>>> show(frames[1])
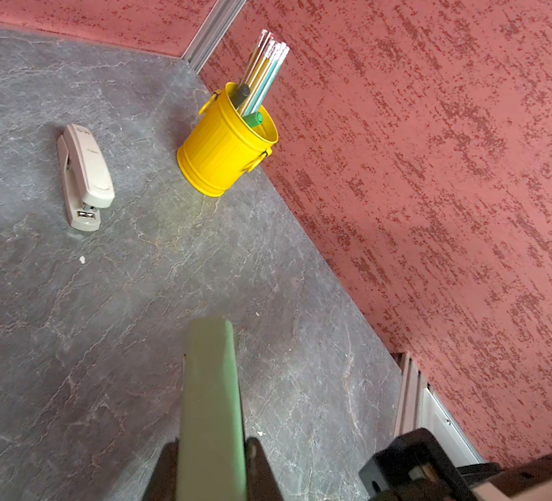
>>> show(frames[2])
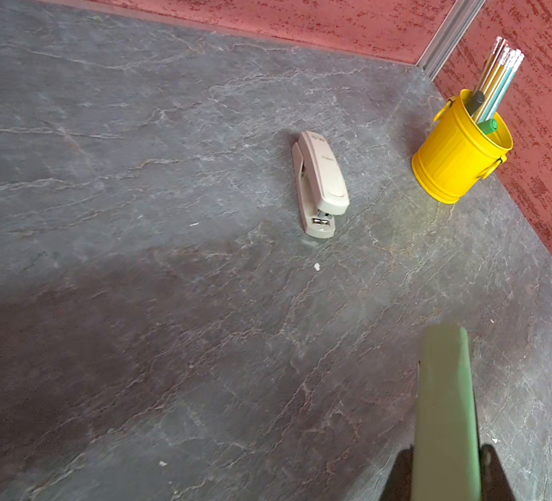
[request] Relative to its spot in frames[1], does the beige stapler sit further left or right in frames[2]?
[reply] right
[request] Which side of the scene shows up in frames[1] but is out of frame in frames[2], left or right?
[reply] right
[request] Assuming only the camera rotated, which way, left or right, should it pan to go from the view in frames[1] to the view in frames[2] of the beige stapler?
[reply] left
